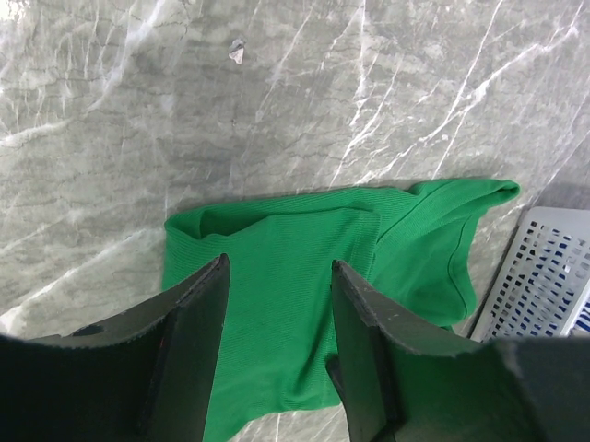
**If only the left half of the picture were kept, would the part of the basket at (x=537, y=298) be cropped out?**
Yes

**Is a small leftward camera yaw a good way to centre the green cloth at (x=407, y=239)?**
No

